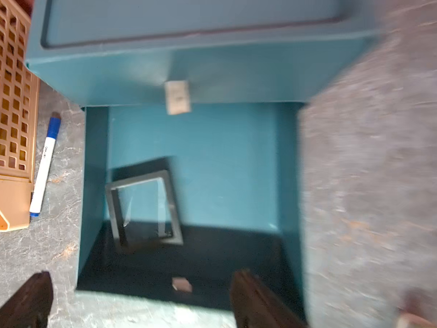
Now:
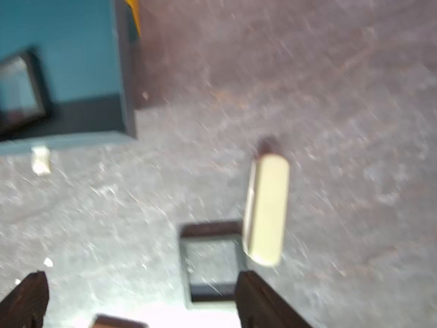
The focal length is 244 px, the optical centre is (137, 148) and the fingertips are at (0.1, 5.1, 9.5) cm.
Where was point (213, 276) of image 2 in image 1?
out of view
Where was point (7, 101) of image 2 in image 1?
[133, 211]
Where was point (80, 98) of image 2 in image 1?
[218, 226]
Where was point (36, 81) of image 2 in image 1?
[171, 199]
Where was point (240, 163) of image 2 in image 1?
[380, 312]
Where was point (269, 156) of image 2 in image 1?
out of view
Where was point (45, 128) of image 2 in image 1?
[176, 253]
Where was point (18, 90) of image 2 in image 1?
[147, 202]
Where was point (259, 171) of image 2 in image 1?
out of view
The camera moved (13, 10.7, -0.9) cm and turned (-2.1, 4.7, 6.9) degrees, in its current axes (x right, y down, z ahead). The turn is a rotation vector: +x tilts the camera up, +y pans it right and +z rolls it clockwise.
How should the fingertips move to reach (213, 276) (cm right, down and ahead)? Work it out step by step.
In image 1: out of view, so can't triangulate
Depth ≈ 28.2 cm
Right of the camera ≈ 8.8 cm
Down from the camera ≈ 13.9 cm
From the fingertips = (right, down, depth) - fingertips = (8.8, 13.9, 28.2) - (0.1, 5.1, 9.5) = (8.7, 8.8, 18.7) cm
Between the fingers? no
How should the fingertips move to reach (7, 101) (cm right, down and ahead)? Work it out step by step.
In image 1: (133, 211)
Lens distortion: small
With the camera's turn undone = (133, 211) rotated by (2.1, -4.7, -6.9) degrees = (120, 203)
Disparity in x = 120 - 7 = 113 px
Pixels from centre = 120 - 137 = -17 px
Depth = (focal length · move right - pixels from centre · move ahead) / disparity = (244 · 13 - (-17) · (-0.9)) / 113 = (3172 - 15.3) / 113 = 3156.7 / 113 = 27.9 cm
Right of the camera ≈ -15.0 cm
Down from the camera ≈ -5.0 cm
From the fingertips = (right, down, depth) - fingertips = (-15.0, -5.0, 27.9) - (0.1, 5.1, 9.5) = (-15.1, -10.1, 18.4) cm
Between the fingers? no
